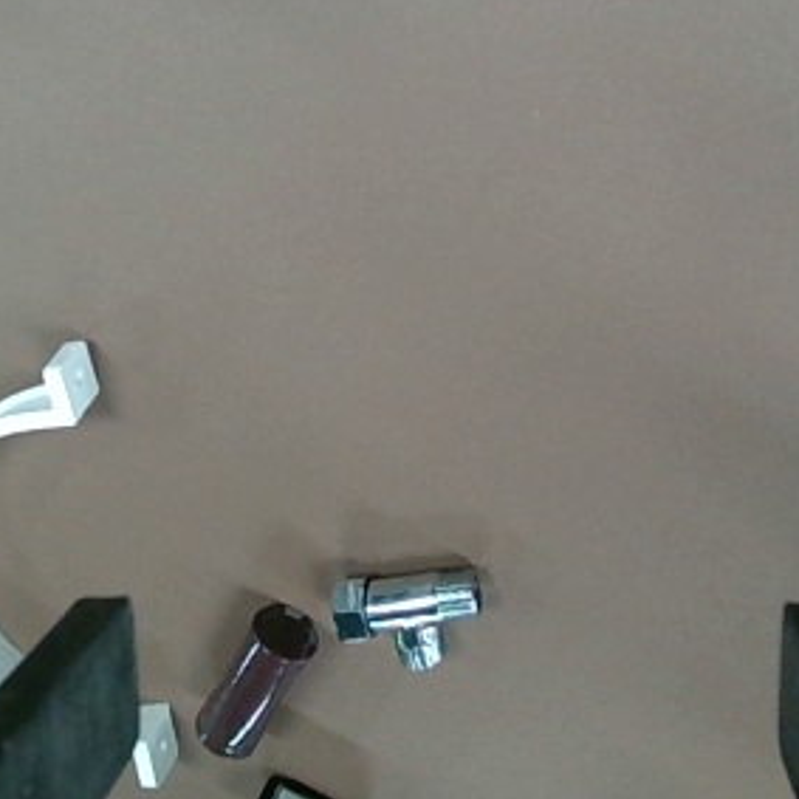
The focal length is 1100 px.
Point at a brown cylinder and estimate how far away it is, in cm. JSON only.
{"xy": [280, 645], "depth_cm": 44.4}
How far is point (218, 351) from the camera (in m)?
0.429
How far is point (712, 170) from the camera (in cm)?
39.0
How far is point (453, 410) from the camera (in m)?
0.427
